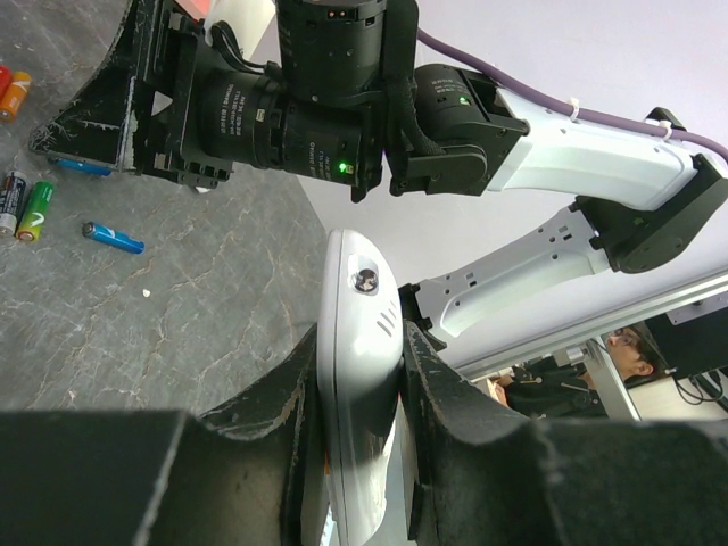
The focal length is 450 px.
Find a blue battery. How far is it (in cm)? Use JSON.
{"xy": [97, 232], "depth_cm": 29.9}
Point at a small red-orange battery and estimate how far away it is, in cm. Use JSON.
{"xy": [18, 80], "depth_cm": 28.8}
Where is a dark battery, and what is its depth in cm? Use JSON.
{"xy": [14, 187], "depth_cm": 25.5}
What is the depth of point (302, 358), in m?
0.109
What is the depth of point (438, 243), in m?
0.819
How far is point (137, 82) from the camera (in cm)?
24.5
